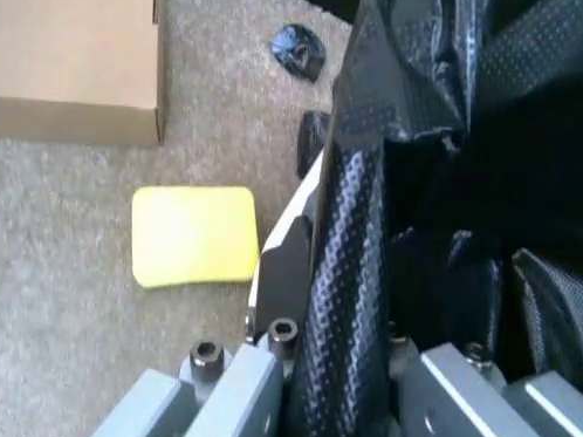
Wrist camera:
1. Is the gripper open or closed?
The gripper is open, with a gap between its fingers.
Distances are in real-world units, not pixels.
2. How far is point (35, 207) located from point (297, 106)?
27.6 cm
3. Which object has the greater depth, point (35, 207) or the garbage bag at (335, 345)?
point (35, 207)
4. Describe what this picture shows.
A gripper's grey fingers are at the bottom edge, by a large piece of shiny black material, with a yellow rounded block and a cardboard box on a speckled grey-brown surface.
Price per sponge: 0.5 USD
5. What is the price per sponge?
The price per sponge is 0.5 USD.
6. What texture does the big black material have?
Small raised dots or dimples
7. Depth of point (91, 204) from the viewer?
34.6 cm
